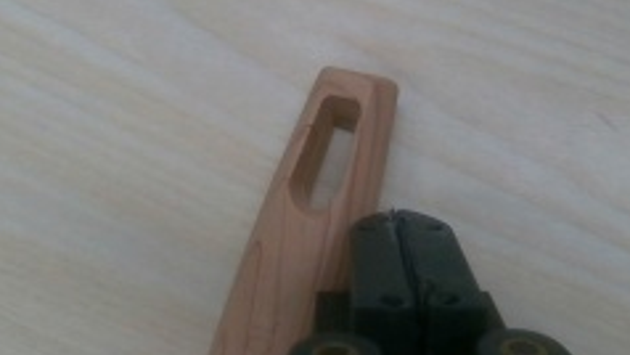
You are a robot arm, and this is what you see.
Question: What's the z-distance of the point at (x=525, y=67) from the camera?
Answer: ~4.8 in

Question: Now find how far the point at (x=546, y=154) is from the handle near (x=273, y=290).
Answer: ~2.6 in

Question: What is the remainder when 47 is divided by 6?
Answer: The remainder is 5.

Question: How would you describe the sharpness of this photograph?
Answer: The photograph is somewhat soft and blurry, with little fine detail.

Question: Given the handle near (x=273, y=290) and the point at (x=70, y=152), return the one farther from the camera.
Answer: The point at (x=70, y=152)

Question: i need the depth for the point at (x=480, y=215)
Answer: ~4.7 in

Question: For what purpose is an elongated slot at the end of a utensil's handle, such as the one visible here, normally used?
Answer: Hanging the utensil up

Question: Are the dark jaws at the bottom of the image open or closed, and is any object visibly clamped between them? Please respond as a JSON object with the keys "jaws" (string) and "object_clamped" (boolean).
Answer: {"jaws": "closed", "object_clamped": false}

